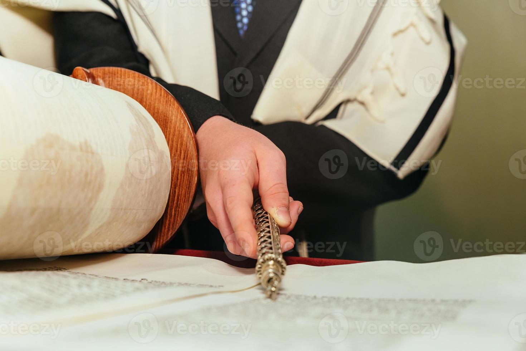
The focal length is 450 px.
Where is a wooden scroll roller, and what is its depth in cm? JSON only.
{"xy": [172, 134], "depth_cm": 61.0}
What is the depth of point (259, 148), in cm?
58.9
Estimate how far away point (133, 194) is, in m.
0.515
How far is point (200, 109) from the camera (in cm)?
70.8
